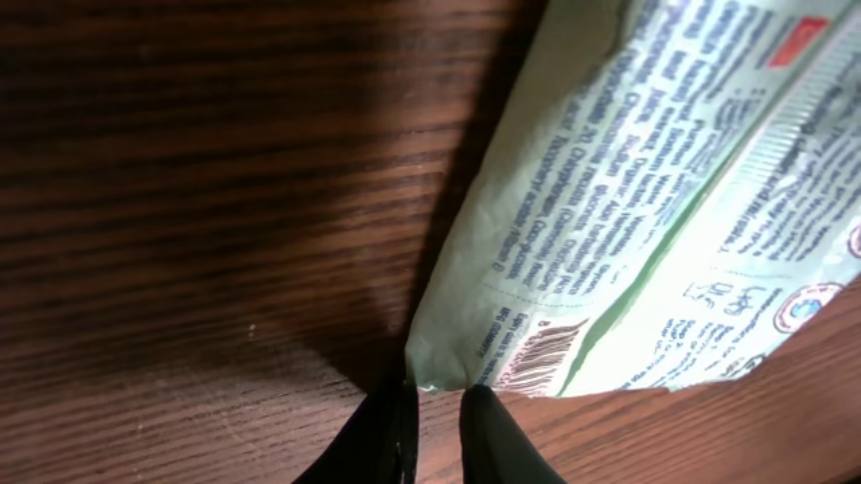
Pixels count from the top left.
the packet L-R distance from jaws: right by 4cm
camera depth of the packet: 7cm
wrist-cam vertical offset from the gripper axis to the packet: up by 4cm
